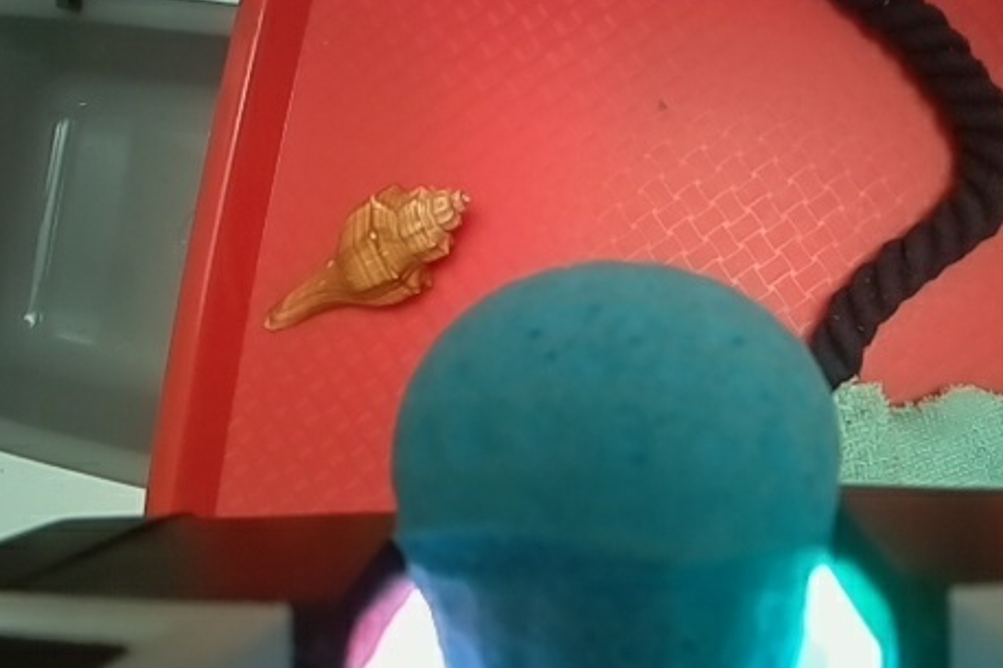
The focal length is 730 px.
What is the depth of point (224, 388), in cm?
24.6
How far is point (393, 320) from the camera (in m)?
0.246
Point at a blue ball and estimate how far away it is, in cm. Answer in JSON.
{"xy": [616, 507], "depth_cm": 6.3}
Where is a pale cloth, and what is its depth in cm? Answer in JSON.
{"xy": [977, 434], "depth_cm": 22.4}
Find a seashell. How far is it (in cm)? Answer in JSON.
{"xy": [373, 255], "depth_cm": 22.0}
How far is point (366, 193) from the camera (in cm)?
24.8
